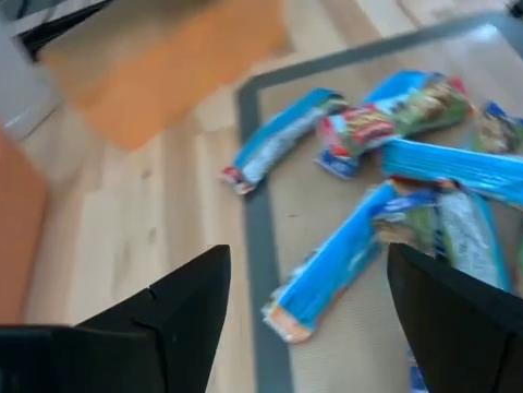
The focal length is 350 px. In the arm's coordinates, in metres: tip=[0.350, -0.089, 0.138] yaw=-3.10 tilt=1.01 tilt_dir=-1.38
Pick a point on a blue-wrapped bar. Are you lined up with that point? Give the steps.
Blue-wrapped bar: pixel (333, 269)
Spot straight below the gripper: (353, 365)
Offset right in the picture: about -0.005 m
Offset up in the picture: about 0.056 m
Picture right, in the arm's axes = (cos(yaw), sin(yaw)) = (cos(-3.10), sin(-3.10)) = (-0.999, -0.042)
Picture up, in the arm's axes = (-sin(yaw), cos(yaw)) = (0.042, -0.999)
Move = offset right * picture right + offset up * picture up = -0.005 * (-0.999, -0.042) + 0.056 * (0.042, -0.999) = (0.007, -0.056) m
Goal = tip + move = (0.350, -0.089) + (0.007, -0.056) = (0.357, -0.145) m
Length of the move = sqrt(0.007^2 + (-0.056)^2) = 0.056 m
Lined up (within 0.02 m)? 0.056 >= 0.02, so no
